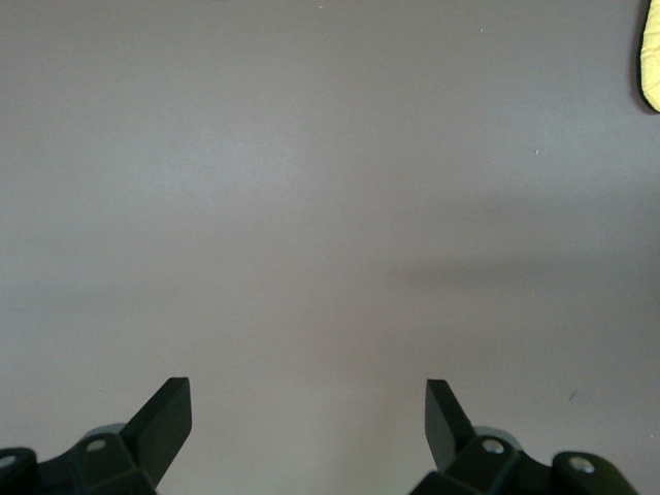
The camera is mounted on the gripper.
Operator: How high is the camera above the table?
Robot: It's 23.2 inches up.
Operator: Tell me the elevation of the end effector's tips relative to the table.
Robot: I'd estimate 17.2 inches.
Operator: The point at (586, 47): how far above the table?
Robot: Its height is 0.0 inches.
